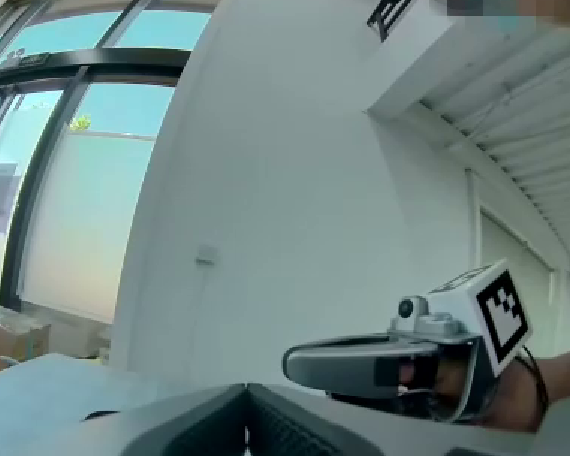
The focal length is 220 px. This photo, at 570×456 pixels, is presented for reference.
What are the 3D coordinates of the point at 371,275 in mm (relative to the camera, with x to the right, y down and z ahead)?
(499, 258, 1255)

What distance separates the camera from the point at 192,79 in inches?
47.18

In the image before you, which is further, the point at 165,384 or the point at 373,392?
the point at 165,384

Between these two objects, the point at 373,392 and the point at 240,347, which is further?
the point at 240,347

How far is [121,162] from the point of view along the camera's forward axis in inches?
50.96

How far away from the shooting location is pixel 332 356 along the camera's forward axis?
132 millimetres

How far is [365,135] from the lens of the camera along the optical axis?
1.48 meters

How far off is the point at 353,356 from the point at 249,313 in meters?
0.96

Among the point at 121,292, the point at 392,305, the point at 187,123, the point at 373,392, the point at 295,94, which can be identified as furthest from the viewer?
the point at 295,94

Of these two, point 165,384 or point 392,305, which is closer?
point 165,384

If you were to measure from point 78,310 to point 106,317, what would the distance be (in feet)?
0.72

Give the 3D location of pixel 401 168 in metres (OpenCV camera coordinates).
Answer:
(0.790, -0.421, 1.515)

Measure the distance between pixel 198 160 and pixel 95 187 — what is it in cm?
81.3

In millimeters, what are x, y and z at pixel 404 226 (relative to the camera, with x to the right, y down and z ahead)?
(760, -29, 1410)

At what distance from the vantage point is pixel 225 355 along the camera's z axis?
92.3cm

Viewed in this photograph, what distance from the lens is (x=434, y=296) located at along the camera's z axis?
0.585ft

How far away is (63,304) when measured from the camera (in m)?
0.99

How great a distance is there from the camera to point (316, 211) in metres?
1.23

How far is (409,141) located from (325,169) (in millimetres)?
813

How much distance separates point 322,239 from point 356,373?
1.09 metres

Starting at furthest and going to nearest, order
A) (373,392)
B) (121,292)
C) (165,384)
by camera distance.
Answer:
(121,292), (165,384), (373,392)

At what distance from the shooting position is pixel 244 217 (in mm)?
1107

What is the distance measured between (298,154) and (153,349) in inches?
49.63
